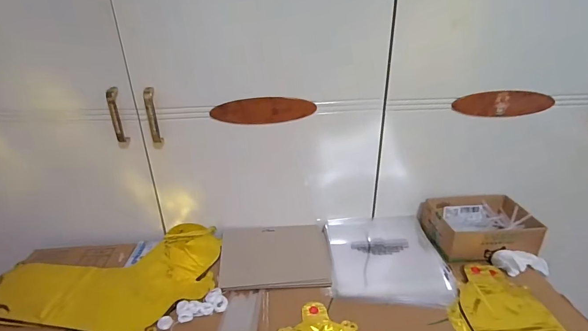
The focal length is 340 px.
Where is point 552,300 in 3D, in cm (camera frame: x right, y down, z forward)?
(43.1, 22.4, 56.6)

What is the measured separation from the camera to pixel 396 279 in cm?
78.2

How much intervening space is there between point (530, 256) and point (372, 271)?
1.035ft

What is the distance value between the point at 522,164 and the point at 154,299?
1.376 meters

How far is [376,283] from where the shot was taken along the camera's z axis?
792 millimetres

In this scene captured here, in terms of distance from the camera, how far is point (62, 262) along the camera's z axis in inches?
25.79

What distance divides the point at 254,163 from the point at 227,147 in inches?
2.52

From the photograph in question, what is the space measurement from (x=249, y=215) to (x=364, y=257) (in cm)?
30.1

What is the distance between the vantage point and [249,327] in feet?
1.712

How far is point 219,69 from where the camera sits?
682 mm

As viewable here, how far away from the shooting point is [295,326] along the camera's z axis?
1.717 feet

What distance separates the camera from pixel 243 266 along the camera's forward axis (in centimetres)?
64.4

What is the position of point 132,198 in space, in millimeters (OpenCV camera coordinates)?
(-342, 71, 714)

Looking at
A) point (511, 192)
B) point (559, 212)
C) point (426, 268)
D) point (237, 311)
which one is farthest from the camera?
point (511, 192)

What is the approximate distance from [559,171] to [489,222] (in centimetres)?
75.6

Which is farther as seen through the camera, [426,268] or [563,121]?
[563,121]

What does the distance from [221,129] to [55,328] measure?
42.0cm

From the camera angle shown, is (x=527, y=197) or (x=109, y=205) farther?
(x=527, y=197)

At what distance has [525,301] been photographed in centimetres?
56.6

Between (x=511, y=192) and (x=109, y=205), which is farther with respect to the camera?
(x=511, y=192)

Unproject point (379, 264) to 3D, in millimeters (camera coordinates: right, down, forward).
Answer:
(201, 233, 800)

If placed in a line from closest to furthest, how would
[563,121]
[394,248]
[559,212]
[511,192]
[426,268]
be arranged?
1. [394,248]
2. [426,268]
3. [563,121]
4. [559,212]
5. [511,192]

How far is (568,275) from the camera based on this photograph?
50.91 inches
